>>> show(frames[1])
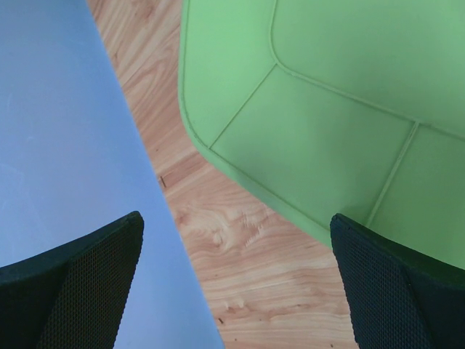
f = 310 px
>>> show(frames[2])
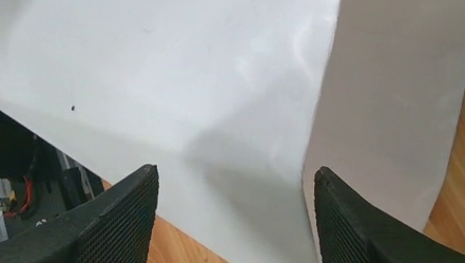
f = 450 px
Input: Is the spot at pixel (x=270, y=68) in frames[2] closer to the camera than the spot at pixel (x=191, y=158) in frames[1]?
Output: Yep.
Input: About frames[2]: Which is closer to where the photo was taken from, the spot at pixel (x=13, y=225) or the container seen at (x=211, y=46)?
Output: The container seen at (x=211, y=46).
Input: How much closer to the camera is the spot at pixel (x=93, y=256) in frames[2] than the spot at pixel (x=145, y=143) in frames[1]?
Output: 0.309 metres.
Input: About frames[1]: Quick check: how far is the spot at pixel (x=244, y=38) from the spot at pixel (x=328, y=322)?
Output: About 0.234 metres.
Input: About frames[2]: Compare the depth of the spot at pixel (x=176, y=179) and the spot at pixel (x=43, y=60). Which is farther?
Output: The spot at pixel (x=43, y=60).
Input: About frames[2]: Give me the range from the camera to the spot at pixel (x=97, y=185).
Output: About 0.467 metres.
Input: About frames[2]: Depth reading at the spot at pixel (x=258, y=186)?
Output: About 0.146 metres.
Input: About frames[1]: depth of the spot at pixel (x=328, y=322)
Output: About 0.264 metres.
